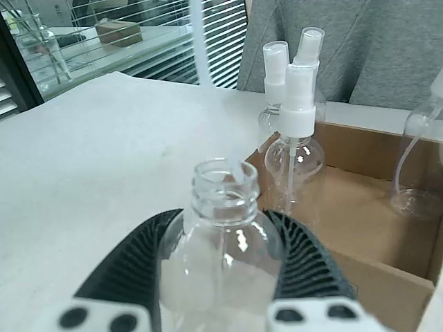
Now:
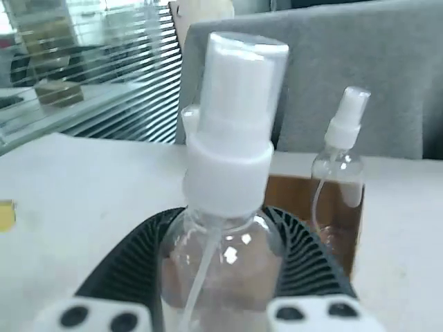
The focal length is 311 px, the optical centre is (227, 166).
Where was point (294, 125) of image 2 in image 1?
[375, 74]
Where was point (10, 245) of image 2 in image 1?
[80, 175]
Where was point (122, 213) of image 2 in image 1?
[184, 155]
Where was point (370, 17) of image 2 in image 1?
out of view
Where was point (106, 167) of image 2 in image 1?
[166, 108]
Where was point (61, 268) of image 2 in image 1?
[128, 201]
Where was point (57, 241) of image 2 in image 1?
[123, 176]
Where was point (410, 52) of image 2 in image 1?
out of view
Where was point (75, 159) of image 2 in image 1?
[135, 99]
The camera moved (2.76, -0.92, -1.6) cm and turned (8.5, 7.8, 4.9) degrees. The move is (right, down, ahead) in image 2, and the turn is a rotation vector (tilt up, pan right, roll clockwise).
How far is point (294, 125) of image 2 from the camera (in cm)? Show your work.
Same point in image 1: (375, 74)
Lens distortion: small
Without the rotation = (375, 74) rotated by (-8.5, -7.8, -4.9) degrees = (316, 116)
Disparity in x = 316 − 294 = 22 px
Pixels from centre = 316 − 227 = 89 px
Depth = (focal length × move right − pixels from centre × move ahead) ÷ disparity = (311 × 2.76 − 89 × (-1.6)) ÷ 22 = (858.36 − (-142.4)) ÷ 22 = 1000.76 ÷ 22 = 45.5 cm
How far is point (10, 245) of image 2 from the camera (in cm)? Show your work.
Same point in image 1: (80, 175)
Lens distortion: small
Without the rotation = (80, 175) rotated by (-8.5, -7.8, -4.9) degrees = (24, 240)
Disparity in x = 24 − 10 = 14 px
Pixels from centre = 24 − 227 = -203 px
Depth = (focal length × move right − pixels from centre × move ahead) ÷ disparity = (311 × 2.76 − (-203) × (-1.6)) ÷ 14 = (858.36 − 324.8) ÷ 14 = 533.56 ÷ 14 = 38.1 cm
